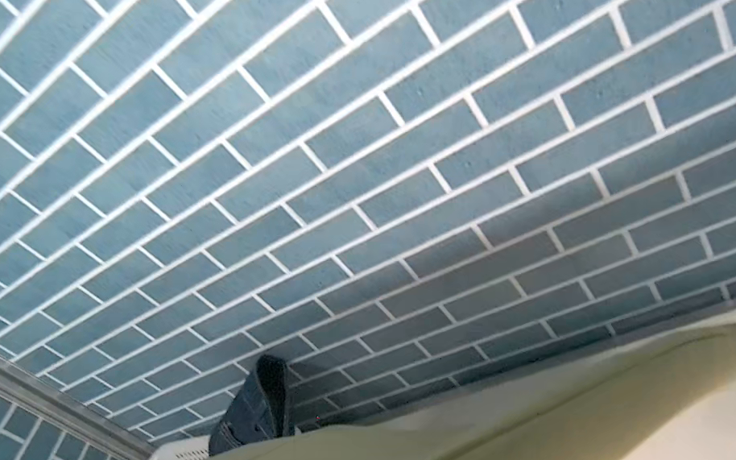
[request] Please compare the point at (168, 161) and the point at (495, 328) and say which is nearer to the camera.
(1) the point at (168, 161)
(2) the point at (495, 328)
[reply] (1)
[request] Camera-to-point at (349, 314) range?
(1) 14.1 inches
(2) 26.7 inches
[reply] (2)
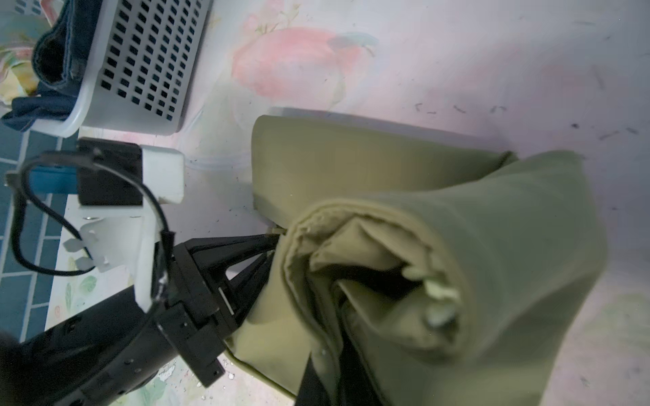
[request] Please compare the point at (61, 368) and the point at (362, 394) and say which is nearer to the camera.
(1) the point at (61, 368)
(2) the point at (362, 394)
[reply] (2)
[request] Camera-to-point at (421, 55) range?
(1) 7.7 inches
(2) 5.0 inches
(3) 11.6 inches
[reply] (1)
